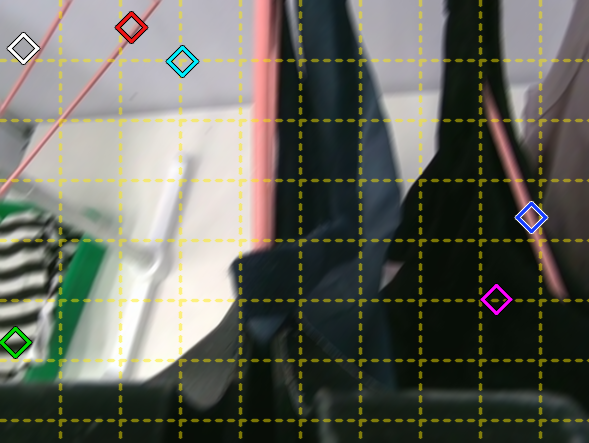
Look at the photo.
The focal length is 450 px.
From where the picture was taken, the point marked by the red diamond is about 65.2cm away.
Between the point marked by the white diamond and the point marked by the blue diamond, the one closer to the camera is the point marked by the blue diamond.
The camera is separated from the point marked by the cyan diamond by 70.4cm.
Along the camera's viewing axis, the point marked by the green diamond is 65.7cm out.
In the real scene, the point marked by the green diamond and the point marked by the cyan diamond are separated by 50.7cm, point to point.
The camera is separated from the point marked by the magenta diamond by 25.8cm.
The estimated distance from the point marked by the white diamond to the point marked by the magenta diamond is 80.9cm.
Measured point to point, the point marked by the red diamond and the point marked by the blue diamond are 63.4cm apart.
